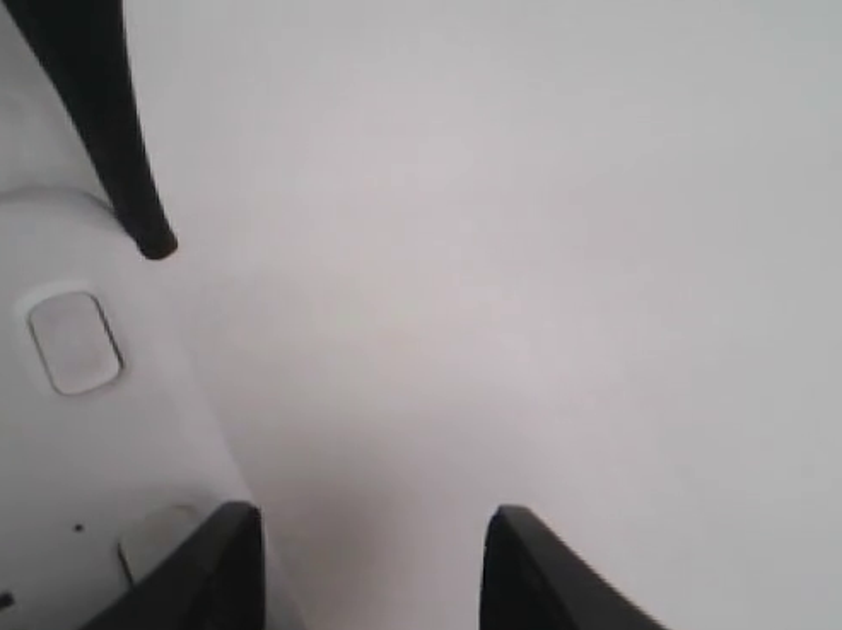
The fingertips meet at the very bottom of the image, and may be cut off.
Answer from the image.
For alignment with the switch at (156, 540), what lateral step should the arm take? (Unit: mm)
left by 33
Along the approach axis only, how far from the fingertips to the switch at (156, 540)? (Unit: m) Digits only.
0.010
